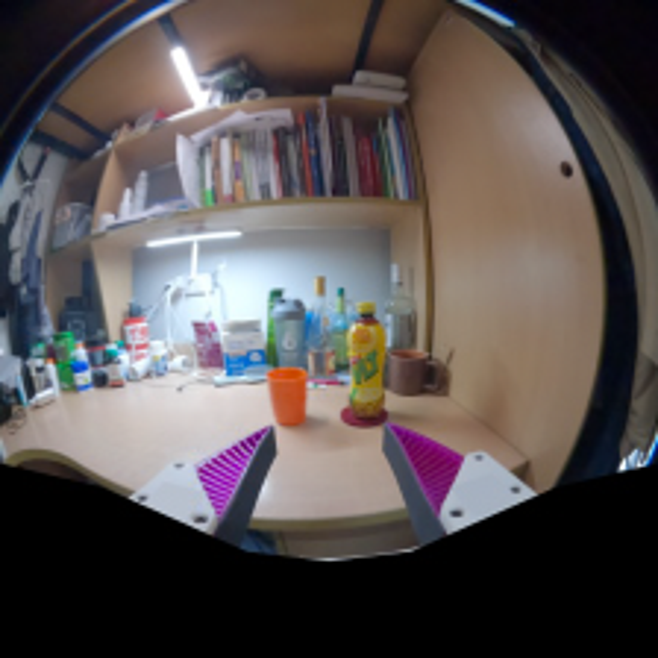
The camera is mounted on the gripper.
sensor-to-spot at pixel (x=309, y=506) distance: 25.0 cm
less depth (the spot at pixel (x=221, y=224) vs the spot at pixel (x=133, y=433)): the spot at pixel (x=133, y=433)
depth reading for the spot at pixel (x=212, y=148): 53.0 cm
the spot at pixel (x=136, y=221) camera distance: 44.6 cm
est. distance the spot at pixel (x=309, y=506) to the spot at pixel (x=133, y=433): 36.6 cm
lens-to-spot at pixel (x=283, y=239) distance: 90.9 cm
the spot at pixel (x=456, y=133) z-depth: 38.2 cm
